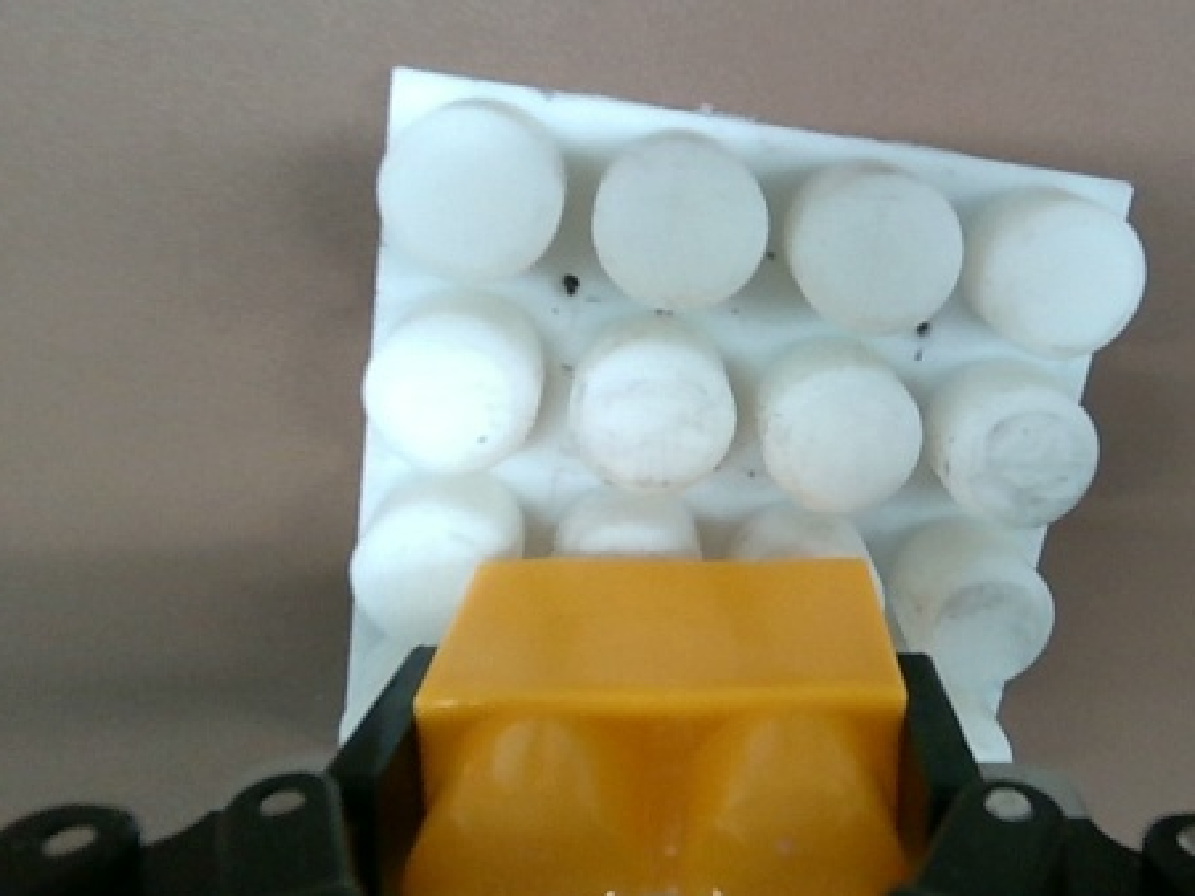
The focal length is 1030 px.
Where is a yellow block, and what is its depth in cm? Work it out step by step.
Pixel: (642, 732)
Opposite edges: (422, 746), (896, 746)
Size in the image = 896 − 422 = 474 px
Real size ≈ 6.0 cm
Depth = focal length × real size ÷ size in the image = 1030 × 6.0 ÷ 474 = 13.0 cm
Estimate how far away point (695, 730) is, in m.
0.130
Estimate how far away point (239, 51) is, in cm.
16.5
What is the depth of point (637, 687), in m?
0.132
